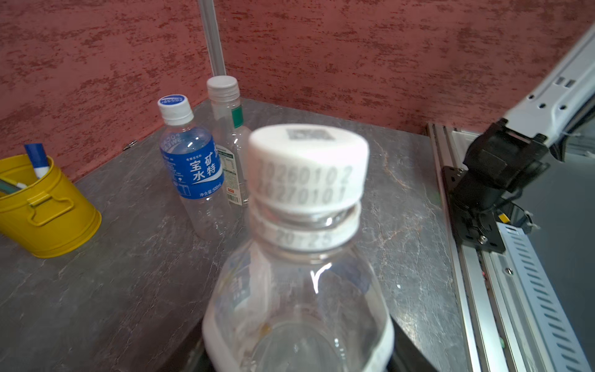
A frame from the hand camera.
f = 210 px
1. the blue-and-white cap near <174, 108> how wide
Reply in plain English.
Around 0.030 m across.
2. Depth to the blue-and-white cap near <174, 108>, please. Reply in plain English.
I'd estimate 0.220 m.
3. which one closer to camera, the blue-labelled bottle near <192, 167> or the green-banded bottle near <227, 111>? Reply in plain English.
The blue-labelled bottle, I think.
